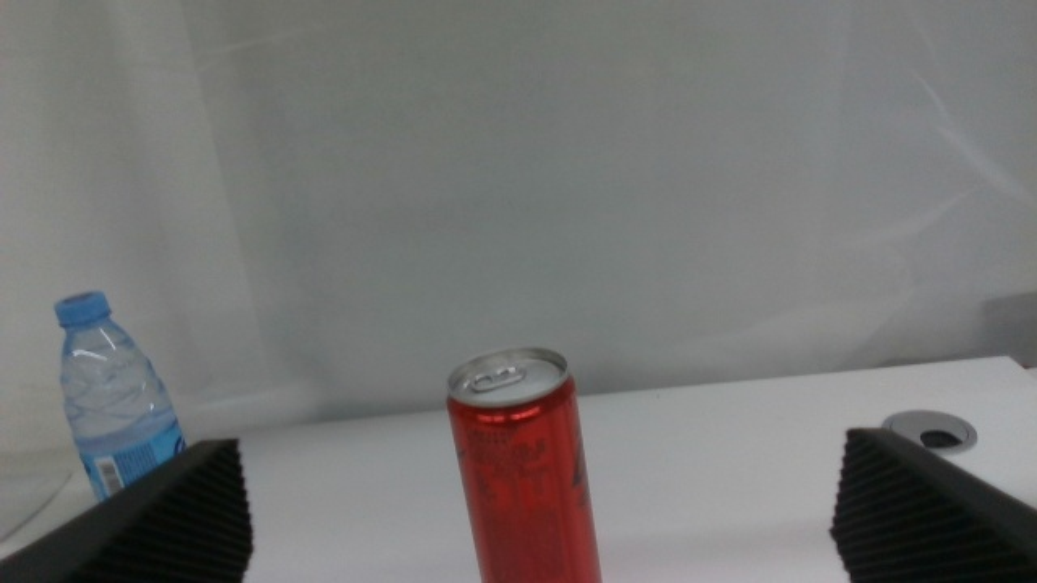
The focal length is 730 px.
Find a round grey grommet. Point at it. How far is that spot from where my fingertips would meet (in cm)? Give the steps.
Where the fingertips would meet: at (552, 492), depth ~ 11.9 cm
Round grey grommet: at (927, 428), depth ~ 48.7 cm
Ahead = object depth - fingertip depth = 48.7 - 11.9 = 36.8 cm
Right of the fingertips ~ 27.1 cm
Down from the fingertips ~ 5.6 cm
Distance = sqrt(ahead**2 + right**2 + down**2) = sqrt(36.8**2 + 27.1**2 + 5.6**2) = 46.0 cm
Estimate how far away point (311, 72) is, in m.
0.541
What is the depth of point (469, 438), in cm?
29.5
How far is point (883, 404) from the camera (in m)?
0.526
